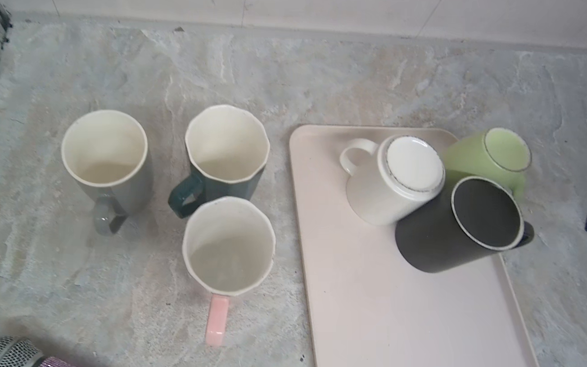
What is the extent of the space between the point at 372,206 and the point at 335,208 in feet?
0.156

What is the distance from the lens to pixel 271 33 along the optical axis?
21.66 inches

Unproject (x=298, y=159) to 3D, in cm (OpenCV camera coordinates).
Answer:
(0.2, -2.9, 44.7)

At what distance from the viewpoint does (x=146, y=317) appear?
299mm

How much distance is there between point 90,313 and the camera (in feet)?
0.929

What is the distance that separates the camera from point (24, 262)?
283mm

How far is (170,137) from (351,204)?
0.265 m

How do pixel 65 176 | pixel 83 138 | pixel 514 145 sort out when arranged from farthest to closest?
1. pixel 514 145
2. pixel 65 176
3. pixel 83 138

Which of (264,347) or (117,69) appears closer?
(264,347)

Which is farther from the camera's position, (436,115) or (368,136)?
(436,115)

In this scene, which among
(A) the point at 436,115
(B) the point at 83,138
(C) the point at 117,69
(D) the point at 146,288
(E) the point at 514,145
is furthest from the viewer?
(A) the point at 436,115

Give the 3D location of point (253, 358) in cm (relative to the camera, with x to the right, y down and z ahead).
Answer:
(-4.4, 18.3, 31.6)

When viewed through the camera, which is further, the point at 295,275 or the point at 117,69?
the point at 117,69

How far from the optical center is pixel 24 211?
307 mm

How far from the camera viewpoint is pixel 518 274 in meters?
0.469

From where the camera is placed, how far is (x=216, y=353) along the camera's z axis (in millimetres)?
306

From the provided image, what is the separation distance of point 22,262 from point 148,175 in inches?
7.04

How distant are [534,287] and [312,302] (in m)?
0.312

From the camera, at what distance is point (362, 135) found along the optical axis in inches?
19.53

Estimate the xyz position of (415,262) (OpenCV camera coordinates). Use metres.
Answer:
(0.151, 0.098, 0.417)

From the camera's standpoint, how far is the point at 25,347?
8.90 inches

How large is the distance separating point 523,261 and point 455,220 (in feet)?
0.679

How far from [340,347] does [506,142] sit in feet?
0.945
